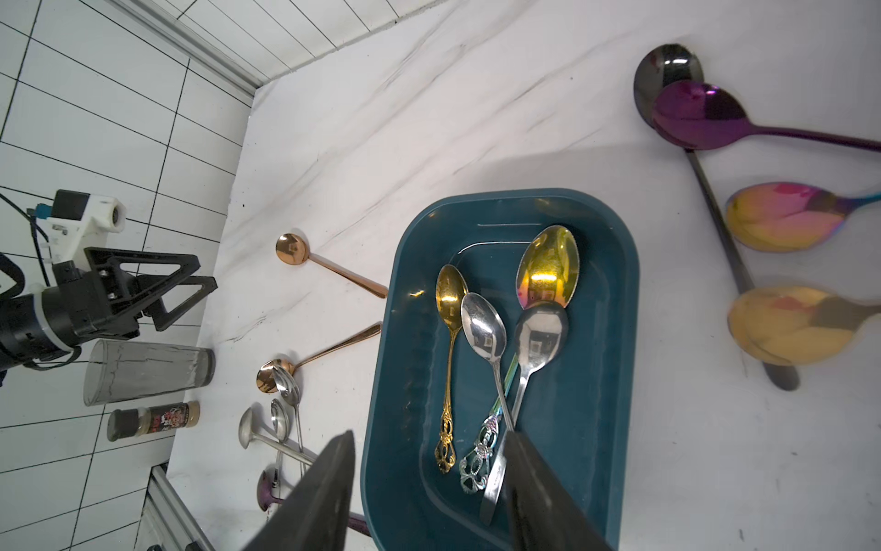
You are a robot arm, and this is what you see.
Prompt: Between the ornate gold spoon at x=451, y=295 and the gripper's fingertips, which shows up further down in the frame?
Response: The gripper's fingertips.

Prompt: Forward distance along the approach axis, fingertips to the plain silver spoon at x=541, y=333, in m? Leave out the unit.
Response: 0.122

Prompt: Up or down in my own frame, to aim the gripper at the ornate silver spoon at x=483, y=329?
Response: down

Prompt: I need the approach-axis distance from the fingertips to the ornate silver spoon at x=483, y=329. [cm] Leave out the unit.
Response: 13.9

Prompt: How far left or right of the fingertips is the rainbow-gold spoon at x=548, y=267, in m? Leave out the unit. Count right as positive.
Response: 0.081

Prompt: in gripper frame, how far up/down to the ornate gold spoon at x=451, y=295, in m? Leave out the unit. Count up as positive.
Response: -0.043

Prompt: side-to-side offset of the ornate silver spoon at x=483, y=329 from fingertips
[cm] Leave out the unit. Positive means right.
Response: 4.3

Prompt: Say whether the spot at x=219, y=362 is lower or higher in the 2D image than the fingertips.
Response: Higher.

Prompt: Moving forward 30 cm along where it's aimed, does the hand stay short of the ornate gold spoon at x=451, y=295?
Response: No.

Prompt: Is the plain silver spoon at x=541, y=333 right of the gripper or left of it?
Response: right

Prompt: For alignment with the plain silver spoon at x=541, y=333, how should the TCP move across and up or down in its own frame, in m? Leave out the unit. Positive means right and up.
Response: 0.081, -0.048

